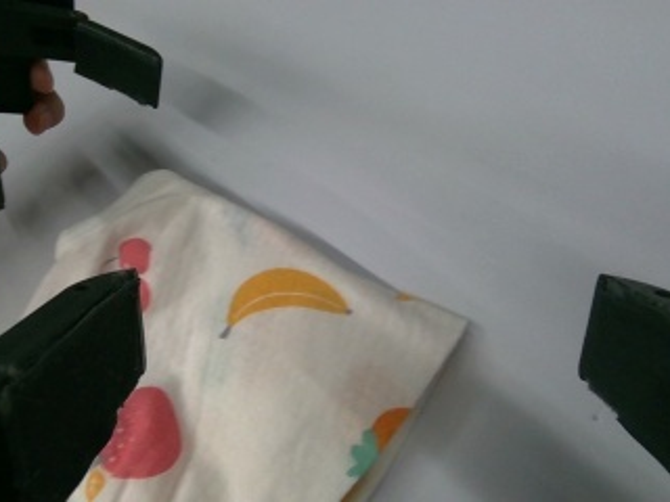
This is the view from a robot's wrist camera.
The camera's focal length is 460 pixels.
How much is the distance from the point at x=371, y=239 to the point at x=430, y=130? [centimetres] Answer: 5.2
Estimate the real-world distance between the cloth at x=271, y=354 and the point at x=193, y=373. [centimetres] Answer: 3.1
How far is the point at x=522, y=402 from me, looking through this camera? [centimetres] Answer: 12.8
